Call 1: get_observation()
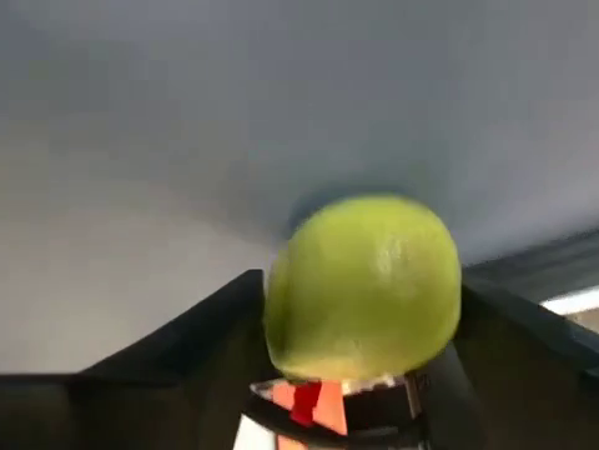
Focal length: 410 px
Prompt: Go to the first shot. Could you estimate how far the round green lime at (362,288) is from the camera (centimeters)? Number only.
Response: 8.5

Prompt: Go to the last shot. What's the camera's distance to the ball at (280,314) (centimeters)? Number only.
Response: 9.4

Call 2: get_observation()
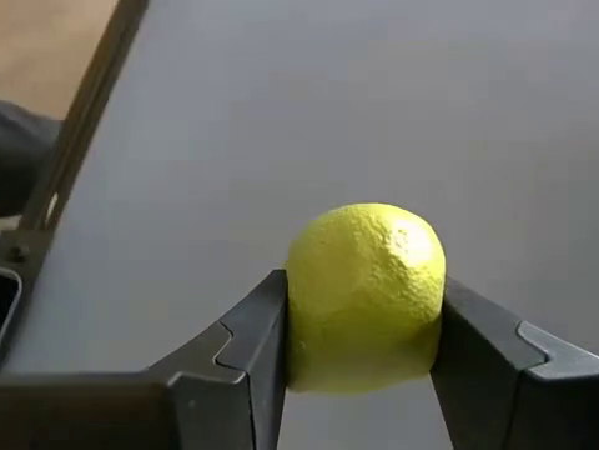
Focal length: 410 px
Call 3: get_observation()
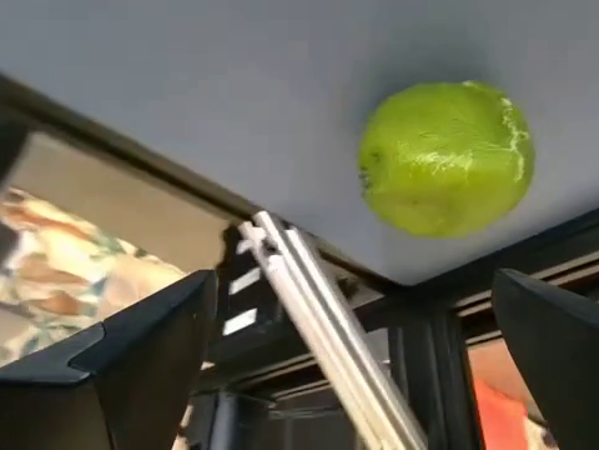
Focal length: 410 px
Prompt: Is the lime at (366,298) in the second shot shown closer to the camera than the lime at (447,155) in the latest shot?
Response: Yes

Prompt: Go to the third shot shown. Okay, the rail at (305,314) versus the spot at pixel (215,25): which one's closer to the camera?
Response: spot at pixel (215,25)

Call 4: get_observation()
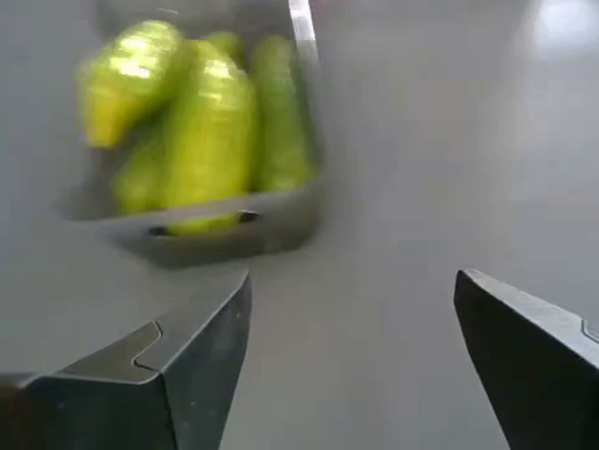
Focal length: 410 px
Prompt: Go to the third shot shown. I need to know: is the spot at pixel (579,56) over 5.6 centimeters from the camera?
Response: Yes

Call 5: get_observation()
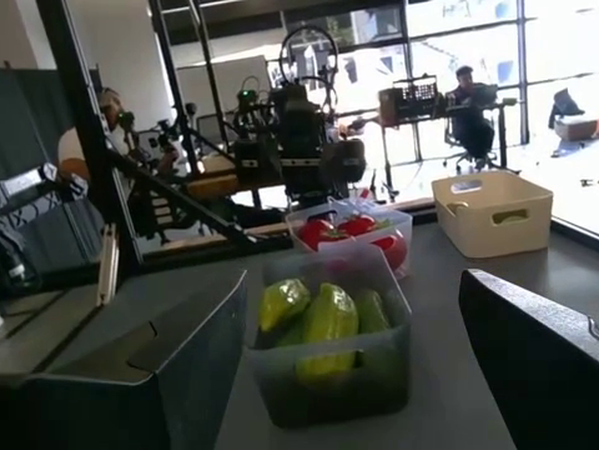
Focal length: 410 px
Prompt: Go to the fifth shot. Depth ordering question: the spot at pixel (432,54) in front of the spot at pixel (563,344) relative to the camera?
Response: No

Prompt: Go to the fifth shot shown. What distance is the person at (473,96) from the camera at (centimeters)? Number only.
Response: 314.1

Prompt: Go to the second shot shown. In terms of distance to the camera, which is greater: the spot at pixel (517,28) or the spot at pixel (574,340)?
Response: spot at pixel (517,28)

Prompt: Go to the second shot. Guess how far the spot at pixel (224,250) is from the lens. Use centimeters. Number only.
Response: 17.6

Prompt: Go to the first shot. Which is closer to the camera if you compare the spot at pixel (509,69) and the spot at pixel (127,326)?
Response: spot at pixel (509,69)

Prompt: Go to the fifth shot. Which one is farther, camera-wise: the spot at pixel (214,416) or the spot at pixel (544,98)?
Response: spot at pixel (544,98)

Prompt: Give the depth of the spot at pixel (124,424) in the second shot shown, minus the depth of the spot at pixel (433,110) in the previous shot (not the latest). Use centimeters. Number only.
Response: -28.4

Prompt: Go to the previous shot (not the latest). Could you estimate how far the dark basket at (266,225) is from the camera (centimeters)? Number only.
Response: 24.5

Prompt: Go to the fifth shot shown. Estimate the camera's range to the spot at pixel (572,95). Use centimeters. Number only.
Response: 352.2

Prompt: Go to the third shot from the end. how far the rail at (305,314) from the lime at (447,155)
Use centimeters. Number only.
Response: 11.5

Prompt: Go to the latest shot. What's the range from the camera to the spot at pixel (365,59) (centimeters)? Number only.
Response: 357.8

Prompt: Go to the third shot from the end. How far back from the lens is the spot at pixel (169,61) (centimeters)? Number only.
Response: 14.3

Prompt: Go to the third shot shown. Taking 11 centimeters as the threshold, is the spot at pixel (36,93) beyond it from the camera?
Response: Yes

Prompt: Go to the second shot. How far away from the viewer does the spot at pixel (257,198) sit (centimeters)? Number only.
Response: 18.2

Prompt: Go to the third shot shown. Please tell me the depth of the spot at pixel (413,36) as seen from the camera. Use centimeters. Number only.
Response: 12.7

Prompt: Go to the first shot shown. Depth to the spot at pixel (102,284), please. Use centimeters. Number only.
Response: 15.0

